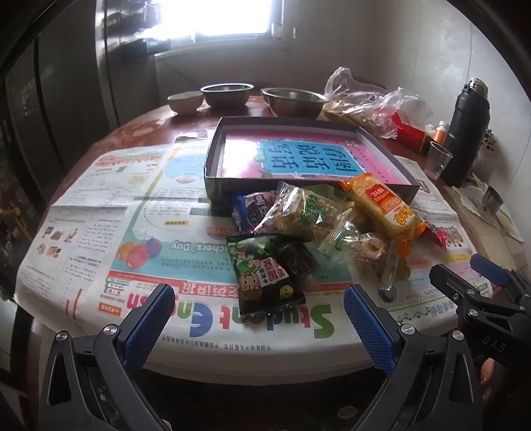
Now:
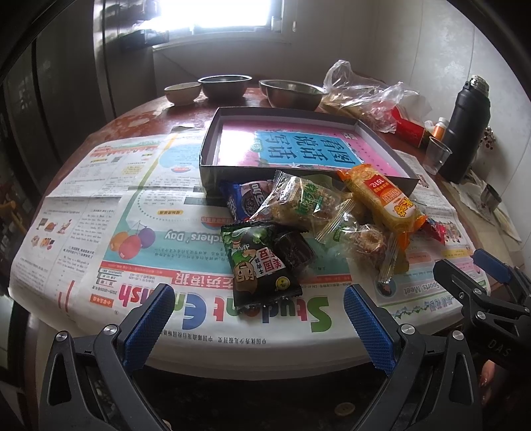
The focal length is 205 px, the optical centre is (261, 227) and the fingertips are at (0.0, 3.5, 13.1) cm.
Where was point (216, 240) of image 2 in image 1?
[222, 250]
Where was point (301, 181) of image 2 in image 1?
[303, 192]
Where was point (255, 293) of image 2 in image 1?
[260, 301]
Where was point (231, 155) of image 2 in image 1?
[235, 165]
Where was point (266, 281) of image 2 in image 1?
[271, 290]
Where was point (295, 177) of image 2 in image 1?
[297, 189]
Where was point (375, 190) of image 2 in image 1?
[376, 199]
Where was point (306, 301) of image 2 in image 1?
[309, 309]
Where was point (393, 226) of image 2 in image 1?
[394, 234]
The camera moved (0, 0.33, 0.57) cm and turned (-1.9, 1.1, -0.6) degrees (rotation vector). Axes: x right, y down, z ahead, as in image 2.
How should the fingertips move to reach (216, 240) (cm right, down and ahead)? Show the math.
In image 1: (222, 250)
Lens distortion: small
Corrected for the turn = (222, 250) rotated by (1.9, -1.1, 0.6) degrees = (218, 243)
Shift in y = 243 - 240 = 3 px, too small to triangulate
Depth by eye ≈ 19.1 cm
Right of the camera = (x - centre x) × depth / focal length = (216 - 261) × 19.1 / 205 = -4.2 cm
Down from the camera = (y - centre y) × depth / focal length = (240 - 227) × 19.1 / 205 = 1.2 cm
From the fingertips = (right, down, depth) - fingertips = (-4.2, 1.2, 19.1) - (0.0, 3.5, 13.1) = (-4.2, -2.3, 6.0) cm
Between the fingers? no
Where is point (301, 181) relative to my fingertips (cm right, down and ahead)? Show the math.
In image 1: (303, 192)
Lens distortion: small
Corrected for the turn = (303, 192) rotated by (1.9, -1.1, 0.6) degrees = (300, 186)
Shift in y = 186 - 181 = 5 px, too small to triangulate
Depth by eye ≈ 17.6 cm
Right of the camera ≈ 3.5 cm
Down from the camera ≈ -4.1 cm
From the fingertips = (right, down, depth) - fingertips = (3.5, -4.1, 17.6) - (0.0, 3.5, 13.1) = (3.5, -7.6, 4.5) cm
Between the fingers? no
